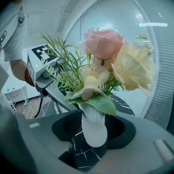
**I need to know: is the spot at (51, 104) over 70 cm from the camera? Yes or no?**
No.

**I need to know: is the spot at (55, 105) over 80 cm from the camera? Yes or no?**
No.

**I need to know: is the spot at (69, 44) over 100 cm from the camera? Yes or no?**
Yes.

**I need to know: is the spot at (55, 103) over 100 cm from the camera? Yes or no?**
No.

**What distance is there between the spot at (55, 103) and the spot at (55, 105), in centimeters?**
2.5 cm.

